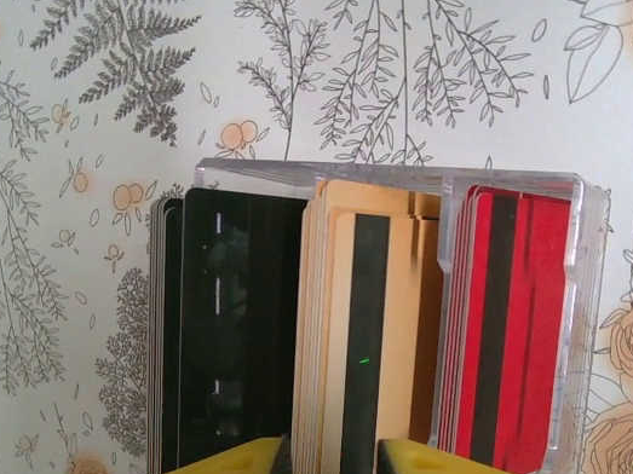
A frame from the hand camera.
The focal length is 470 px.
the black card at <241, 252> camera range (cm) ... 12.5
